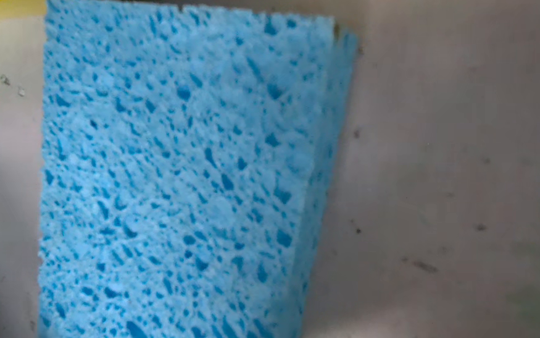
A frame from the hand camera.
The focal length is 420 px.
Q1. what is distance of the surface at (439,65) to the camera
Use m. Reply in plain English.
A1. The camera sees the surface at (439,65) at a depth of 0.077 m.

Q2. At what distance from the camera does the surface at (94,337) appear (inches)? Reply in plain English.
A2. The depth of the surface at (94,337) is 3.9 in.

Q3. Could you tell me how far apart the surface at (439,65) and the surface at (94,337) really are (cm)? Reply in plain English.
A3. Going straight from the surface at (439,65) to the surface at (94,337) covers 9.5 cm.

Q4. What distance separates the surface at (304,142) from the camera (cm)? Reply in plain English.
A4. The z-distance from the camera to the surface at (304,142) is 7.3 cm.

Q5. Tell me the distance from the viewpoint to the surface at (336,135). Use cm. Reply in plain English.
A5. Seen from the camera, the surface at (336,135) lies at a depth of 8.3 cm.

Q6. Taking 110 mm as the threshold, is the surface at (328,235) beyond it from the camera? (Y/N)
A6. N.

